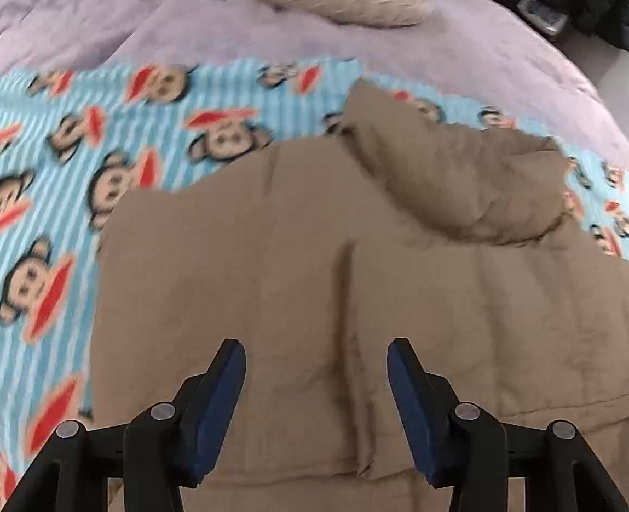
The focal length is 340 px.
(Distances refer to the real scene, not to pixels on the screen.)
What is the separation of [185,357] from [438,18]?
77.1cm

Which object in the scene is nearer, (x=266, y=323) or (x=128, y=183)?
(x=266, y=323)

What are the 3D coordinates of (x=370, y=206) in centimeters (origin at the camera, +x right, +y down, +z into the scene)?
(4.0, -3.5, 23.8)

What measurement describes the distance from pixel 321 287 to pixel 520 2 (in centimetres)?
181.2

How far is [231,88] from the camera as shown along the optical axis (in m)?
0.31

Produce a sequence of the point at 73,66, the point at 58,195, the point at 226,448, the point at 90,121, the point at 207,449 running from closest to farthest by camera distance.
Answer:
the point at 207,449
the point at 226,448
the point at 58,195
the point at 90,121
the point at 73,66

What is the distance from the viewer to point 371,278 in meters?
0.21

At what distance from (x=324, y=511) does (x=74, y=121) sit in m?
0.39

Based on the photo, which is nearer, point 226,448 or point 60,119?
point 226,448

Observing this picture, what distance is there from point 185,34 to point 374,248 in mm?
416

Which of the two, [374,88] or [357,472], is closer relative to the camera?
[357,472]

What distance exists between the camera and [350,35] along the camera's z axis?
0.44 meters

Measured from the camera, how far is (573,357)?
0.22 meters

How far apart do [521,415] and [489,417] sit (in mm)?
164

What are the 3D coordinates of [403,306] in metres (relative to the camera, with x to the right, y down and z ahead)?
(0.055, 0.031, 0.201)

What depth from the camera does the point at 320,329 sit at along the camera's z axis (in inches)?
7.51

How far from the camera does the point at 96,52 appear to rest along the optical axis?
0.34 meters

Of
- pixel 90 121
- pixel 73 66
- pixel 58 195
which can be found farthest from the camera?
pixel 73 66

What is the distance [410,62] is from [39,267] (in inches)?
20.40

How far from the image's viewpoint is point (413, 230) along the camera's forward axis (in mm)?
245

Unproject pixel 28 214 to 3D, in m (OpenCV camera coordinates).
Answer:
(-0.257, -0.038, 0.220)

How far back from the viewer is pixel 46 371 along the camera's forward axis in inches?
6.81

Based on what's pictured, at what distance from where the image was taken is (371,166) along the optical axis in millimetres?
248
